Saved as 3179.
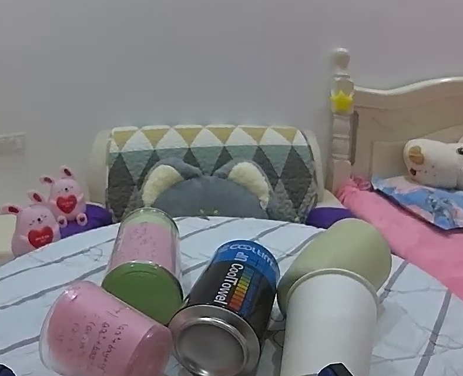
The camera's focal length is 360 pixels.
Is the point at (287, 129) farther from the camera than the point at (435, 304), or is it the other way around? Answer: The point at (287, 129).
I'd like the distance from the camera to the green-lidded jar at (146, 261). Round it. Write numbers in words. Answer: Twenty-seven centimetres.
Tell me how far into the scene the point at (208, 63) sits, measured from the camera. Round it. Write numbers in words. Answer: One hundred twenty-five centimetres.
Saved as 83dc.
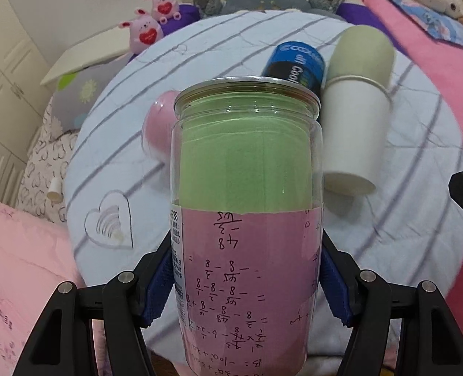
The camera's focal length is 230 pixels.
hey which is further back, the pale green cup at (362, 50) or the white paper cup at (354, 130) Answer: The pale green cup.
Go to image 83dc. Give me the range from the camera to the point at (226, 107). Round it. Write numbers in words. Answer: Seven centimetres.
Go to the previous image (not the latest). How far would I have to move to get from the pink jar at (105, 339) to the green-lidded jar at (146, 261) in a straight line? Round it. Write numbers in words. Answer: Nine centimetres.
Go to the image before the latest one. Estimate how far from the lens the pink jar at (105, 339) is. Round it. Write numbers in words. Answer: Nineteen centimetres.
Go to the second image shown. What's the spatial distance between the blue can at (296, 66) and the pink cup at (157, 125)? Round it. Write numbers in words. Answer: Fourteen centimetres.
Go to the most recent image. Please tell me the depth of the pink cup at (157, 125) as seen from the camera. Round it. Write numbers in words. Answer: Eighteen centimetres.
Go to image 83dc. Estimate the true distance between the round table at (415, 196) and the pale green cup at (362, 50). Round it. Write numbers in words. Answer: Sixteen centimetres.
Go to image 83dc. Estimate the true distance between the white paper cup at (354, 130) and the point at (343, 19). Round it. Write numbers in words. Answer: Seventy-seven centimetres.
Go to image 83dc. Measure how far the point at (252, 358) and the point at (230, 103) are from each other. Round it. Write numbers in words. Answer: Ten centimetres.
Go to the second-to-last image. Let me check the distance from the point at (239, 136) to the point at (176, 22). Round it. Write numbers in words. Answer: Forty-seven centimetres.
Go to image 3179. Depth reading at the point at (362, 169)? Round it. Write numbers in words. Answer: One hundred thirty-five centimetres.
